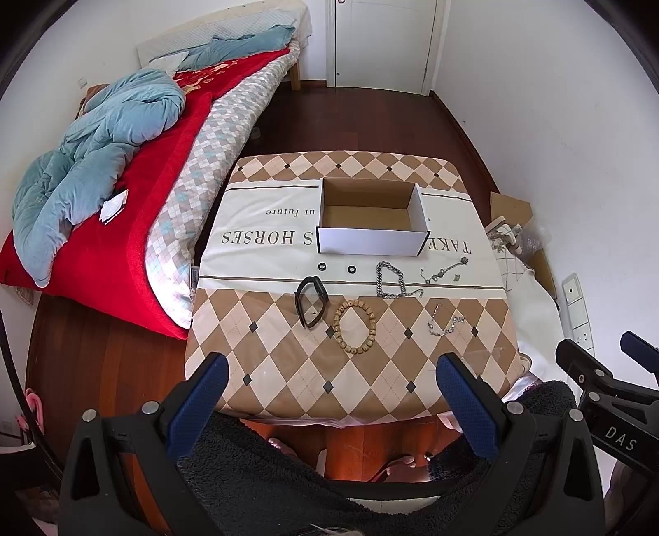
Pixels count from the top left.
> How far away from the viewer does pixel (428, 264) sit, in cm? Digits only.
42.9
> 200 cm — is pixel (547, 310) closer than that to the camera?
yes
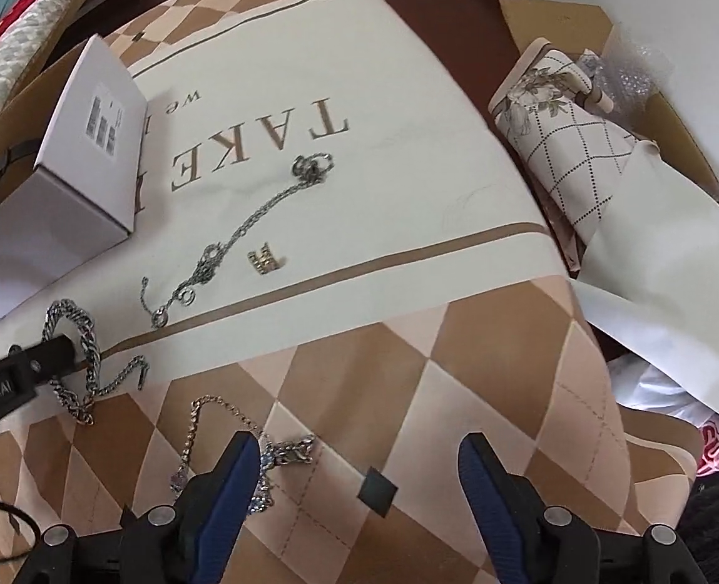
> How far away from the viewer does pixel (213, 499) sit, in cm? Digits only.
7.6
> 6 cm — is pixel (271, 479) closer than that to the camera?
no
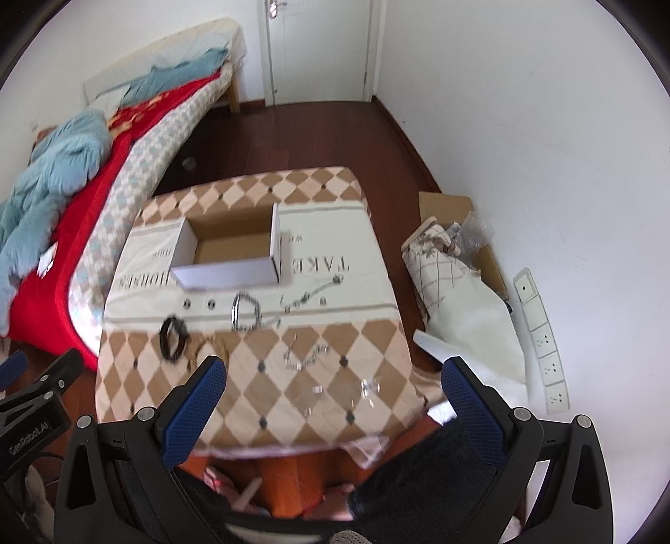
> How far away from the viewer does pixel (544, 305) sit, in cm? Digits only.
55.7
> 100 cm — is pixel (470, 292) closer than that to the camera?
yes
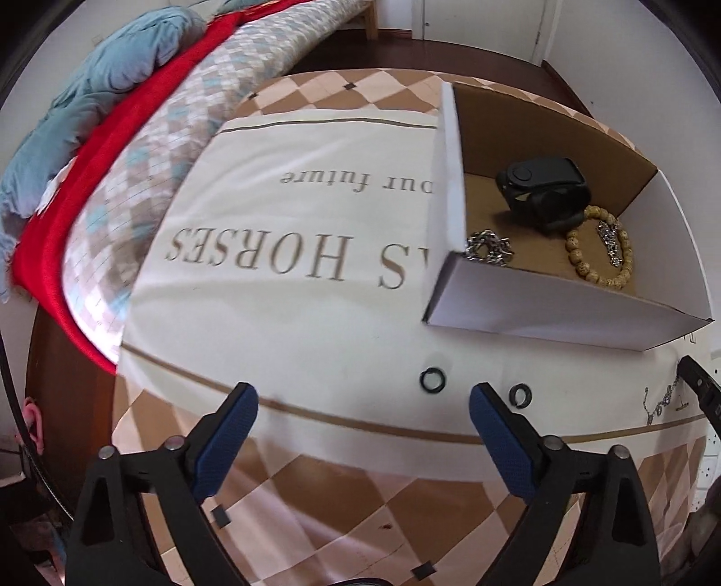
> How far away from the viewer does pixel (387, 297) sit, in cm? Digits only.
14.8
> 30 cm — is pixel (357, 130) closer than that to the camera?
yes
